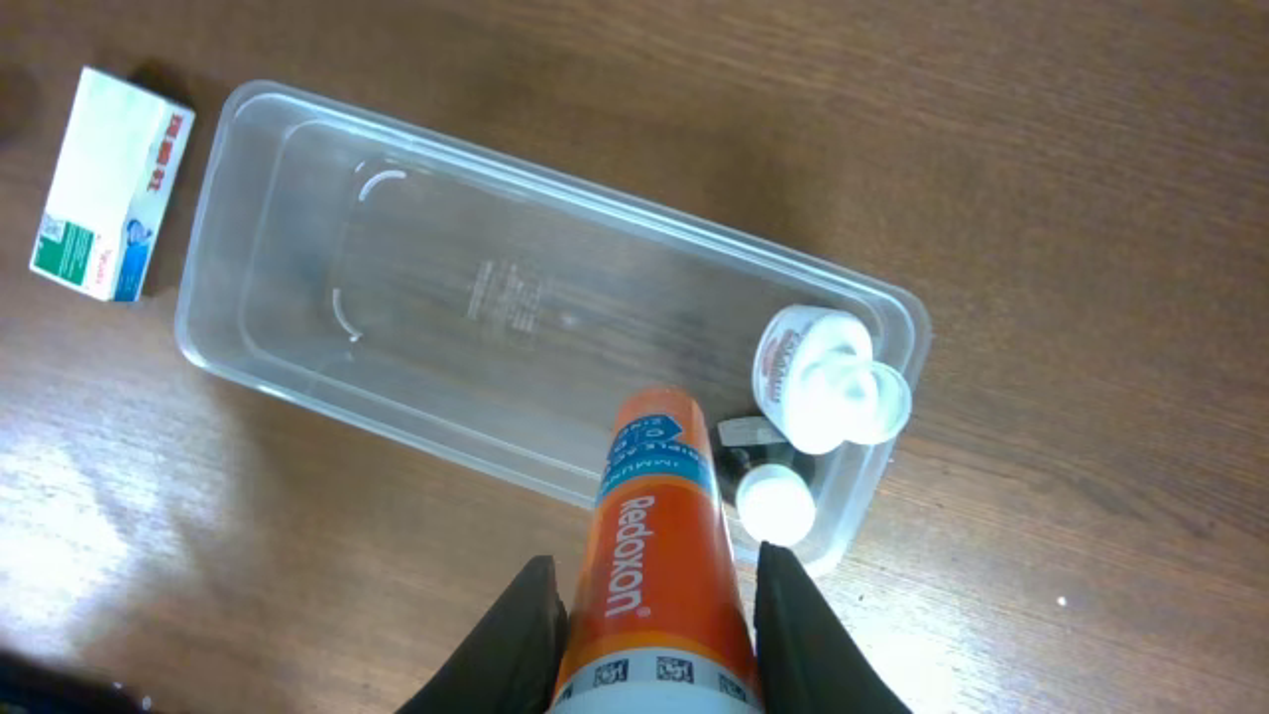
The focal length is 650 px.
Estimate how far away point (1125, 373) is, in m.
0.36
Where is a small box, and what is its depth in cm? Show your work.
Location: (129, 127)
Edge pixels: (77, 288), (140, 87)
Size in the image = √((140 - 77)² + (288 - 87)²) = 211 px
Real size ≈ 12.0 cm
Depth = focal length × real size / size in the image = 650 × 12.0 / 211 = 37.0 cm
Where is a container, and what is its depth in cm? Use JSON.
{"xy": [439, 290], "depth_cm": 38.1}
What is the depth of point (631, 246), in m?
0.37
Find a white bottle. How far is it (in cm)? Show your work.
Location: (835, 397)
Edge pixels: (772, 421), (871, 348)
Size in the image = √((871 - 772)² + (421 - 348)²) = 123 px
Real size ≈ 5.2 cm
Depth = focal length × real size / size in the image = 650 × 5.2 / 123 = 27.5 cm
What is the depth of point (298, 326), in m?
0.39
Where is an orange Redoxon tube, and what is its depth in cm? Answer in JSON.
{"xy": [659, 635], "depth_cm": 7.3}
